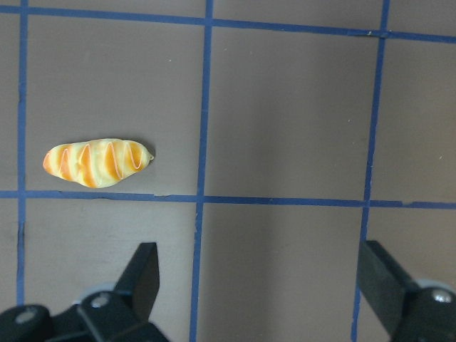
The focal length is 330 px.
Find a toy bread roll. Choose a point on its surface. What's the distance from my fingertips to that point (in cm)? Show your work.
Where the fingertips would meet: at (257, 250), depth ≈ 15.9 cm
Toy bread roll: at (97, 162), depth ≈ 41.6 cm
Forward = object depth - fingertip depth = 41.6 - 15.9 = 25.7 cm
Right of the fingertips ≈ -18.1 cm
Down from the fingertips ≈ -4.7 cm
Distance = √(forward² + right² + down²) = √(25.7² + (-18.1)² + (-4.7)²) = 31.8 cm
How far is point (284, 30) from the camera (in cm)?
45.4
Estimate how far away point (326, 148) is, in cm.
47.3
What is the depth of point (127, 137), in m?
0.453
